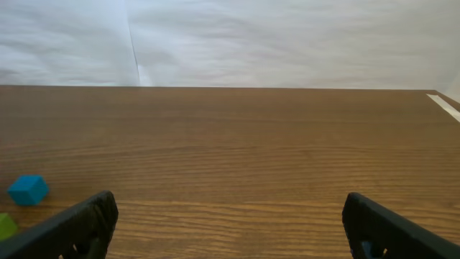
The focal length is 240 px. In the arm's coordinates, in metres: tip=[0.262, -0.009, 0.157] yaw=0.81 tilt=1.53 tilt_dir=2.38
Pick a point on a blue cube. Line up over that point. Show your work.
Blue cube: at (29, 188)
Going straight down, the gripper lands: below the image
Offset right in the image ≈ -0.253 m
Offset up in the image ≈ 0.141 m
Image right, in the arm's axes = (cos(yaw), sin(yaw)) = (cos(0.81), sin(0.81)) = (0.689, 0.724)
Image up, in the arm's axes = (-sin(yaw), cos(yaw)) = (-0.724, 0.689)
Move = offset right × image right + offset up × image up = -0.253 × (0.689, 0.724) + 0.141 × (-0.724, 0.689) = (-0.276, -0.086) m
Target = tip + move = (0.262, -0.009) + (-0.276, -0.086) = (-0.014, -0.095) m
Distance to move = √((-0.276)² + (-0.086)²) = 0.289 m
Lined up already (within 0.02 m)? 0.289 ≥ 0.02, so no
